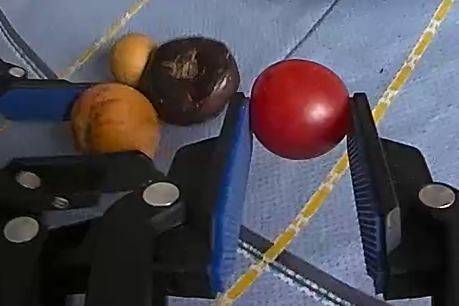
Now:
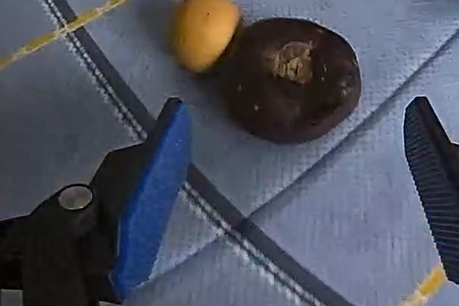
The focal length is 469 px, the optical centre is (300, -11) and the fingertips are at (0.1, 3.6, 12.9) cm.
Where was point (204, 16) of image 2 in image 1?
[128, 51]
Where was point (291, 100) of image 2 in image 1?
[183, 91]
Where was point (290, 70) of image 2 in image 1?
[184, 72]
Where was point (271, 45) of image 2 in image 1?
[169, 58]
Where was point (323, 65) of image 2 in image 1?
[204, 63]
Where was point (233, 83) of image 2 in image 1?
[148, 91]
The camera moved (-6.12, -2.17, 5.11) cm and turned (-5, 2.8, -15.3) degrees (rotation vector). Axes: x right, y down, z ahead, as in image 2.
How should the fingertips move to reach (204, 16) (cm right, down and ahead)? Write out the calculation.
Match in image 1: (128, 51)
Lens distortion: too large to triangulate
Estimated depth ≈ 15.0 cm
Right of the camera = (x − centre x) × depth ÷ focal length = (204 − 300) × 15.0 ÷ 469 = -3.1 cm
Down from the camera = (y − centre y) × depth ÷ focal length = (16 − (-11)) × 15.0 ÷ 469 = 0.9 cm
From the fingertips = (right, down, depth) − fingertips = (-3.1, 0.9, 15.0) − (0.1, 3.6, 12.9) = (-3.2, -2.7, 2.1) cm
Between the fingers? no
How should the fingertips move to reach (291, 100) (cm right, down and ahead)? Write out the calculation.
Match in image 1: (183, 91)
Lens distortion: small
Without the rotation = (183, 91) rotated by (5, -2.8, 15.3) degrees = (143, 13)
Shift in x = 143 − 291 = -148 px
Pixels from centre = 143 − 300 = -157 px
Depth = (focal length × move right − pixels from centre × move ahead) ÷ shift = (469 × (-6.12) − (-157) × 5.11) ÷ (-148) = (-2870.28 − (-802.27)) ÷ (-148) = -2068.01 ÷ (-148) = 14.0 cm
Right of the camera = (x − centre x) × depth ÷ focal length = (291 − 300) × 14.0 ÷ 469 = -0.3 cm
Down from the camera = (y − centre y) × depth ÷ focal length = (100 − (-11)) × 14.0 ÷ 469 = 3.3 cm
From the fingertips = (right, down, depth) − fingertips = (-0.3, 3.3, 14.0) − (0.1, 3.6, 12.9) = (-0.4, -0.3, 1.1) cm
Between the fingers? maybe
